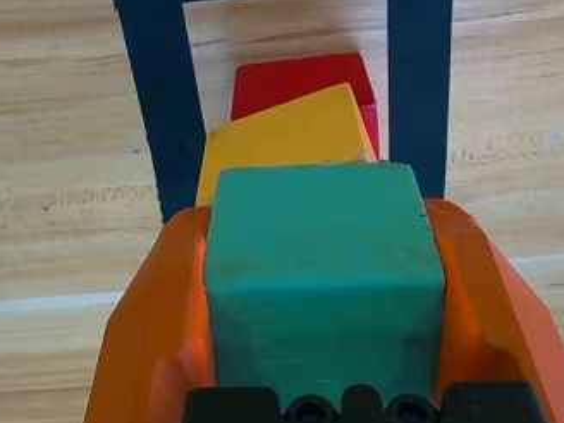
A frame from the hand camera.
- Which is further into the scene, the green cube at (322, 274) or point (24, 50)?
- Point (24, 50) lies farther out.
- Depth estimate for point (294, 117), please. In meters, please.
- Looks like 0.168 meters.
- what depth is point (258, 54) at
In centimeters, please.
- Roughly 21.3 centimeters.
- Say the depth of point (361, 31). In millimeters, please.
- 210 millimeters from the camera.
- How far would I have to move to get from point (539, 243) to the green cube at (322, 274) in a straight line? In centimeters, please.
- Estimated: 16.9 centimeters.
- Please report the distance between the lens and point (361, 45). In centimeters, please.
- 21.2 centimeters or so.
